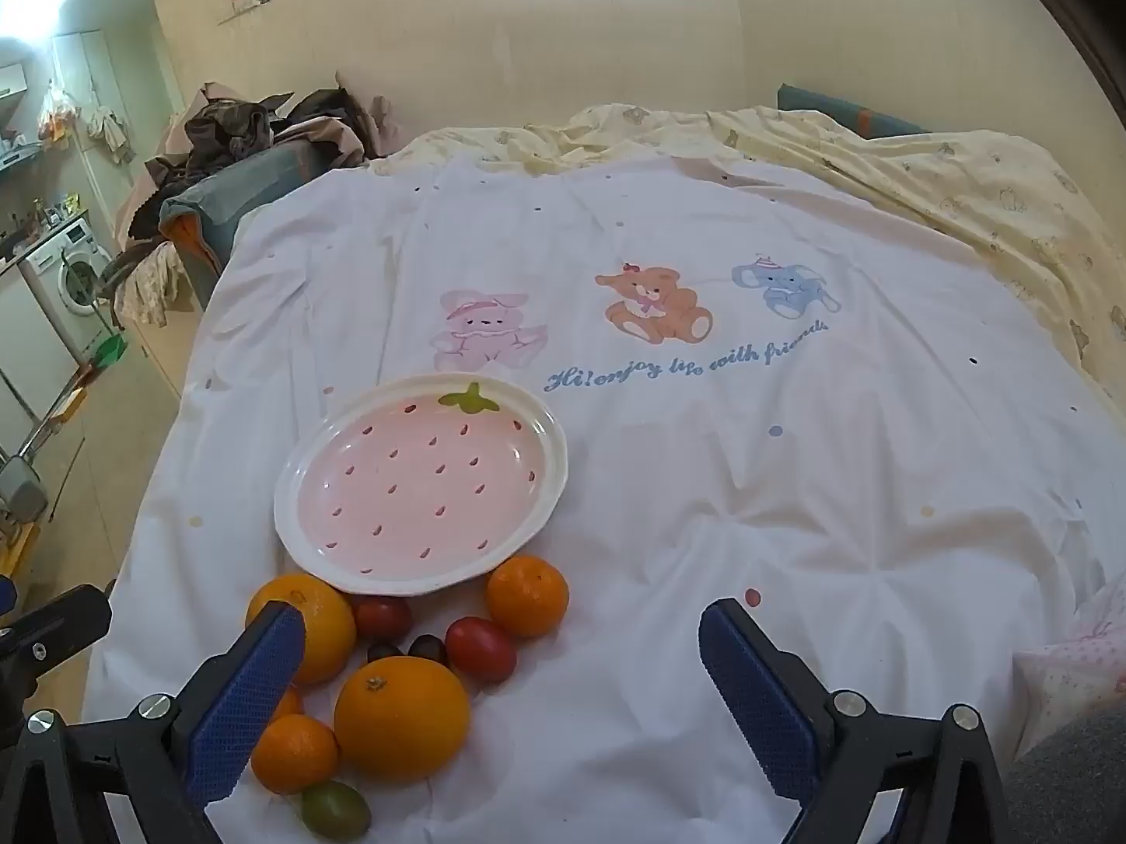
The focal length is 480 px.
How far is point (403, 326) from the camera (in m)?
0.456
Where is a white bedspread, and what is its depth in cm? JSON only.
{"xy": [873, 447], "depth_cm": 26.8}
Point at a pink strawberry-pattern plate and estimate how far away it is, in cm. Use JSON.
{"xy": [411, 493], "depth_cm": 32.7}
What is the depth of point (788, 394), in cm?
31.6
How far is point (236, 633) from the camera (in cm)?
24.9
